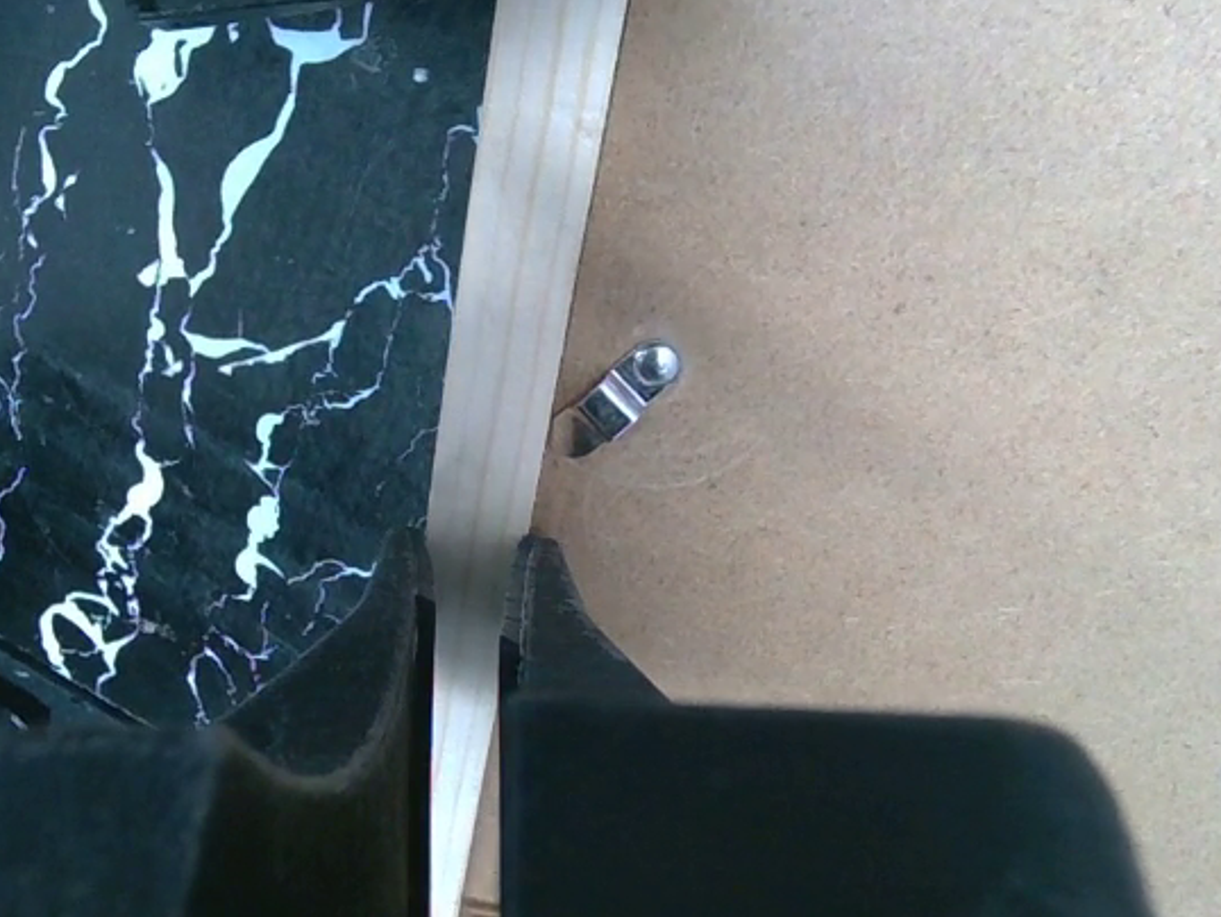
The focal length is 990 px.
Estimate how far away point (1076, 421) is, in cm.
18.7
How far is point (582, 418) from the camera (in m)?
0.213
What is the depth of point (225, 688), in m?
0.280
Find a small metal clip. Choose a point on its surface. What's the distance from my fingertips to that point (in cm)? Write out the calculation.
Where the fingertips would meet: pixel (483, 558), depth ≈ 14.9 cm
Small metal clip: pixel (602, 414), depth ≈ 21.1 cm
Ahead = object depth - fingertip depth = 21.1 - 14.9 = 6.2 cm
Right of the fingertips ≈ 2.2 cm
Down from the fingertips ≈ -2.3 cm
Distance = sqrt(ahead^2 + right^2 + down^2) = sqrt(6.2^2 + 2.2^2 + (-2.3)^2) = 7.0 cm
